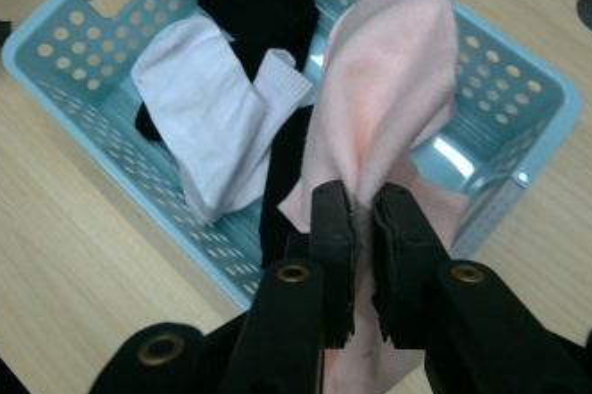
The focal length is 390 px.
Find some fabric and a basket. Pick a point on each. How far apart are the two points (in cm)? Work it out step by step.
Fabric: pixel (220, 114), depth ≈ 27.6 cm
Basket: pixel (74, 49), depth ≈ 27.2 cm
Offset across the image ≈ 11.3 cm
Depth offset = 27.6 - 27.2 = 0.4 cm
Total distance = √(offset across the image² + depth offset²) = √(11.3² + 0.4²) = 11.3 cm
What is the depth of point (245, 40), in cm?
31.0
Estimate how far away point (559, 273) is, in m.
0.271
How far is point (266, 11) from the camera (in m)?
0.314
